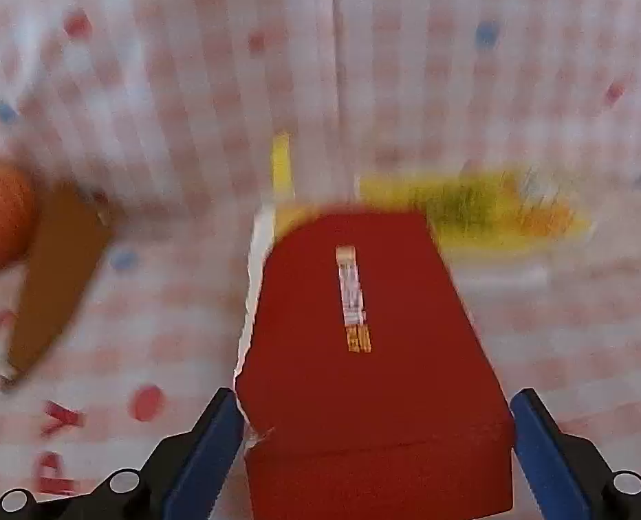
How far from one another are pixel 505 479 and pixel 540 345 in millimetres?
79

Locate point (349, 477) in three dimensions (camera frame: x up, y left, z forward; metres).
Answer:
(-0.058, -0.007, 0.103)

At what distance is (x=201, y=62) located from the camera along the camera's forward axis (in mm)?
195

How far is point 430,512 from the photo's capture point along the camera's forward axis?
0.317ft

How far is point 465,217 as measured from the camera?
21.0cm

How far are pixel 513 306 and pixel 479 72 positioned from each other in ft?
0.473

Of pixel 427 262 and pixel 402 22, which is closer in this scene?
pixel 427 262

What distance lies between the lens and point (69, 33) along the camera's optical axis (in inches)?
6.55

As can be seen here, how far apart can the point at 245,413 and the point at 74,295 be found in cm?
12.5

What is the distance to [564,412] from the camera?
0.440 feet

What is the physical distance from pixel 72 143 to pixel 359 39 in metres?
0.176

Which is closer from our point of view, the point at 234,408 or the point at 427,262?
the point at 234,408

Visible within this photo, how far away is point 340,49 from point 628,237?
21.0 cm

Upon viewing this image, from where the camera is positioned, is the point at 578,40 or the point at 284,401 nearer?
the point at 284,401

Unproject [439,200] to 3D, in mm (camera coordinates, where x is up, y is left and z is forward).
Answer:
(33, -63, 221)

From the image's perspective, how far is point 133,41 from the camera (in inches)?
6.95

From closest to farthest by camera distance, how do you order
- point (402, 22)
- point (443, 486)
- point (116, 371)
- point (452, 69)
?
1. point (443, 486)
2. point (116, 371)
3. point (402, 22)
4. point (452, 69)

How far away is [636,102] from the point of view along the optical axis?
0.235 metres

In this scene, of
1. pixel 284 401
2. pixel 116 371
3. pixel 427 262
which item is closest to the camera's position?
pixel 284 401

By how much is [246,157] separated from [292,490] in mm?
189

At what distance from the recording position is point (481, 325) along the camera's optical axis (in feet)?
0.542

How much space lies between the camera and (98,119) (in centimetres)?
20.7

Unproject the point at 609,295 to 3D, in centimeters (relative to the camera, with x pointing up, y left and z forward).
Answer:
(-1.6, -14.8, 18.1)
